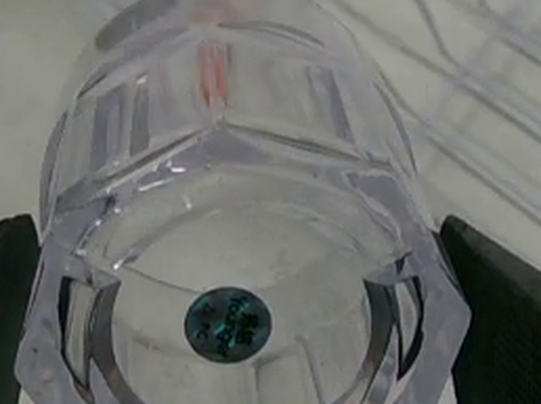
[request] Give the depth of the small dark round sticker at (x=227, y=325) relative to the camera. Measure in millimeters. Leave out the unit.
[reply] 131
[request] Measure the width of the small dark round sticker at (x=227, y=325) from the image. Measure in millimeters. Leave out the unit.
[reply] 14
